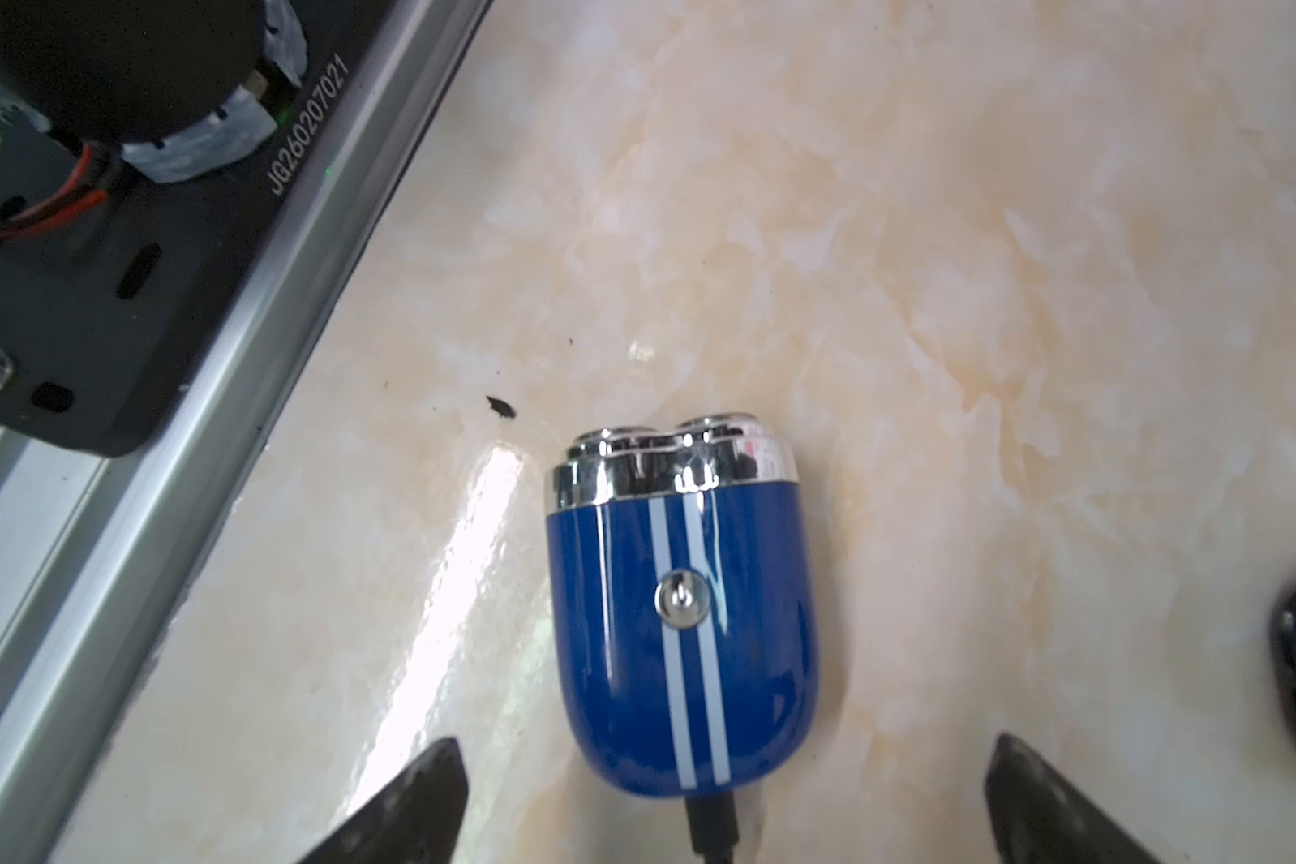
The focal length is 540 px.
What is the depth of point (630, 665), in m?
0.098
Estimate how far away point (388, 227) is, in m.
0.155
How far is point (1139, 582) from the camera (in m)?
0.141
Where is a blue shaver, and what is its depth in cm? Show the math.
Location: (686, 634)
Opposite edges: (554, 621), (811, 595)
Size in pixels = √((811 − 554)² + (621 − 595)²) = 258 px
Physical size ≈ 5.1 cm
Depth = focal length × physical size / size in pixels = 540 × 5.1 / 258 = 10.7 cm
